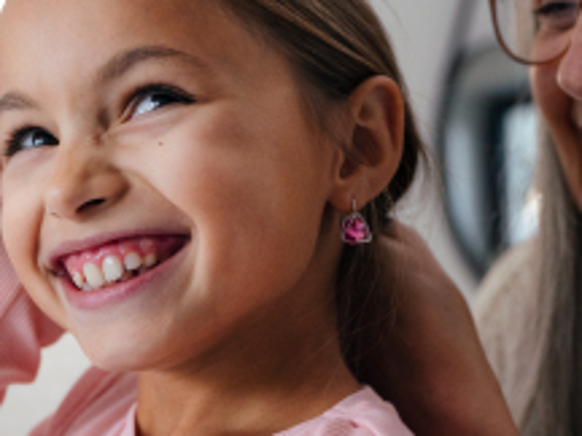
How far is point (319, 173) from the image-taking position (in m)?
0.50

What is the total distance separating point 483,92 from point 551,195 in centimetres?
10

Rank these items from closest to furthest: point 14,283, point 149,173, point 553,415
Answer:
1. point 149,173
2. point 14,283
3. point 553,415

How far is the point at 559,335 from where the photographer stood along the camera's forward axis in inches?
32.8

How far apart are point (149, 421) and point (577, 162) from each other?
0.40 meters

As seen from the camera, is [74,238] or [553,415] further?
[553,415]

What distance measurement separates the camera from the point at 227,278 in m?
0.45

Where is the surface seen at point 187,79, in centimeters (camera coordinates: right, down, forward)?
(-4, -6, 45)

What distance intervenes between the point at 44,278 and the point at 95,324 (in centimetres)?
5

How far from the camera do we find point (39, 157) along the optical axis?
473 millimetres

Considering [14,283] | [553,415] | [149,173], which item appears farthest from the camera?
[553,415]

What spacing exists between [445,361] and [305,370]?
108mm

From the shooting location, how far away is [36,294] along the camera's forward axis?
0.49 meters

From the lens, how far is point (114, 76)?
444 mm

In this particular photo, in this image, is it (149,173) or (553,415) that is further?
(553,415)

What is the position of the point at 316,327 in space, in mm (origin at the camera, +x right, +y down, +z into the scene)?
(12, 53, 532)

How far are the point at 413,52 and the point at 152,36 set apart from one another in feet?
1.01

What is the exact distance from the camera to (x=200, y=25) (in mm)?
458

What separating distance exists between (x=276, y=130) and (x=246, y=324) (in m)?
0.09

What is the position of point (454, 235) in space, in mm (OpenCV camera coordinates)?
(136, 15, 914)

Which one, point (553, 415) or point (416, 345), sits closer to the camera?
point (416, 345)

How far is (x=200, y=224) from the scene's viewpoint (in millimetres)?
440

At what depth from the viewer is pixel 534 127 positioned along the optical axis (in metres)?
0.84
